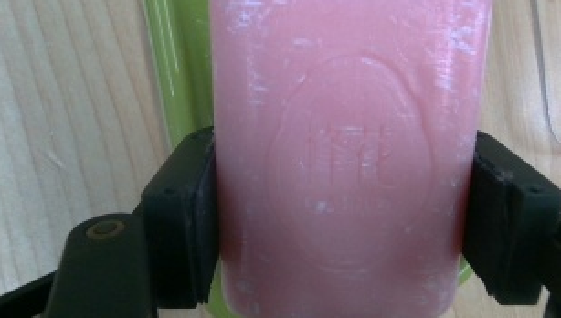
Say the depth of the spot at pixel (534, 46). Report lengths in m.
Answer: It's 0.164 m away.
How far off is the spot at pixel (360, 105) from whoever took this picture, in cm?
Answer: It's 6.6 cm away.
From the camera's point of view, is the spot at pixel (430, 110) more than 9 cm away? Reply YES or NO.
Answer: NO
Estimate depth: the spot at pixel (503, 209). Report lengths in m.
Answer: Somewhere near 0.066 m.
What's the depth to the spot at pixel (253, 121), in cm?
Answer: Roughly 6.8 cm.
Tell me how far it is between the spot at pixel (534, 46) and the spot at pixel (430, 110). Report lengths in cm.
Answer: Roughly 13.8 cm in a straight line.
